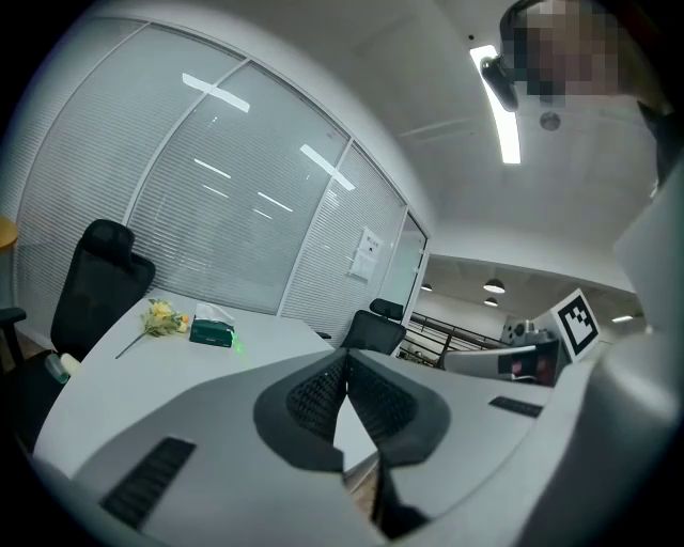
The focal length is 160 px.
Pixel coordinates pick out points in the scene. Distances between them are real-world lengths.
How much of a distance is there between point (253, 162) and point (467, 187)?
3.343 m

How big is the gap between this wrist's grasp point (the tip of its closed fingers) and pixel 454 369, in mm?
130

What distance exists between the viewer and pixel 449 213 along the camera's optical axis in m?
2.678

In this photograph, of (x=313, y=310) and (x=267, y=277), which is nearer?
(x=267, y=277)

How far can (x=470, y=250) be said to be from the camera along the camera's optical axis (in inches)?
86.69

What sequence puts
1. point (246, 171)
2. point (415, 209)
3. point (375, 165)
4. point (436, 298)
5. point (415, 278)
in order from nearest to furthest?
point (246, 171) < point (375, 165) < point (415, 209) < point (415, 278) < point (436, 298)

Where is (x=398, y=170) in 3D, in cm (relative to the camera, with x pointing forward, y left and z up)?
(178.3, -67.9, 129.8)

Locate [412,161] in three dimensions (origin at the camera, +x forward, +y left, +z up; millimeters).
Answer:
(1990, -991, 1632)

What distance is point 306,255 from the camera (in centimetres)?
118.3

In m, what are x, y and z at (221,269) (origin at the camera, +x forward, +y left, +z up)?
(0.825, 0.729, 0.018)

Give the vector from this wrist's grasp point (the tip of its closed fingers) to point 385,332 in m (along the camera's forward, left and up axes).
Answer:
(1.267, -0.360, -0.488)

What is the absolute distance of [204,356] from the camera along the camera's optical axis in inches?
15.39

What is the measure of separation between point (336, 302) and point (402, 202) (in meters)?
1.530

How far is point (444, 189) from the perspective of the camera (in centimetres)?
270.4

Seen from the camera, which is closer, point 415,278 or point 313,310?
point 313,310

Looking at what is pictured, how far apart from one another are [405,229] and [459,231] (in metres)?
1.177

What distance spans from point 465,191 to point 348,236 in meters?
2.829

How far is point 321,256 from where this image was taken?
4.167ft

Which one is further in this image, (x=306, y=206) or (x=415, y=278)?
(x=415, y=278)

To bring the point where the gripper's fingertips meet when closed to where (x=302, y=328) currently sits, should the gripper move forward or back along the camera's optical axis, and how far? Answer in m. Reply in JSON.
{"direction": "forward", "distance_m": 0.937}

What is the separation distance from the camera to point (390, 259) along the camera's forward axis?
1.906 m

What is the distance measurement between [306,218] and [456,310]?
6.214 metres

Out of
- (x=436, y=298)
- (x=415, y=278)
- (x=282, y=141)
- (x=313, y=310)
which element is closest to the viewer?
(x=282, y=141)

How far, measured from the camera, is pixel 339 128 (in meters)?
1.144

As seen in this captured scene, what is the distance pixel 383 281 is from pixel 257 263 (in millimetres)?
1383

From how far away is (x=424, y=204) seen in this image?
236.0cm

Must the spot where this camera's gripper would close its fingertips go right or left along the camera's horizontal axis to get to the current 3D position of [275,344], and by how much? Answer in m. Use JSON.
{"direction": "left", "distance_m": 0.334}
